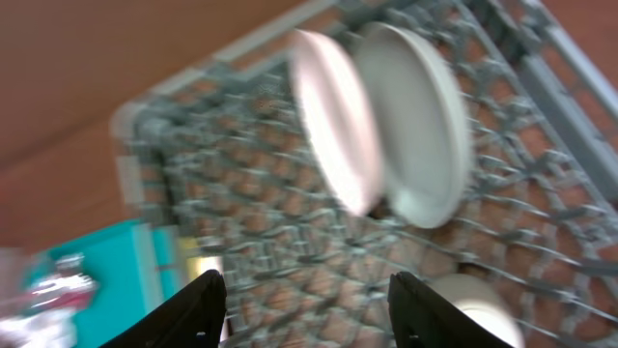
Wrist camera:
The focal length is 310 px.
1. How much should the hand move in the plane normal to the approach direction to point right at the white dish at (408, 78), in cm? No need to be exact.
9 cm right; 3 cm up
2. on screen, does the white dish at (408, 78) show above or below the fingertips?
Above
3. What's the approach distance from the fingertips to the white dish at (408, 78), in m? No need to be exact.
About 0.20 m
